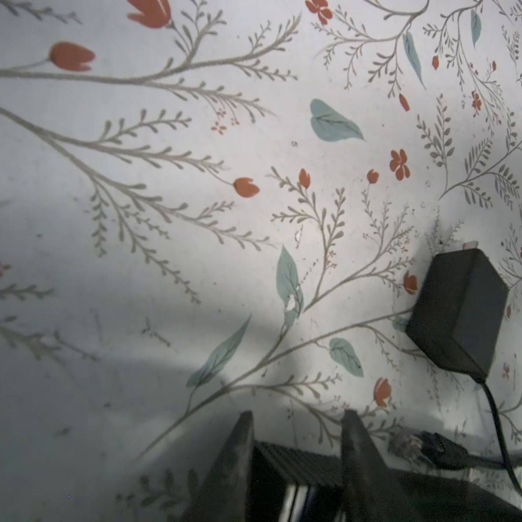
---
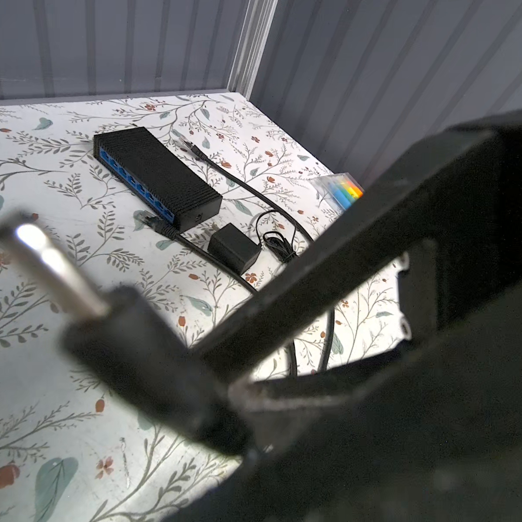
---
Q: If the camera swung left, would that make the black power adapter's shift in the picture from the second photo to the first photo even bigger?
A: yes
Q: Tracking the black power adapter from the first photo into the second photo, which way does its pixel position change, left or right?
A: left
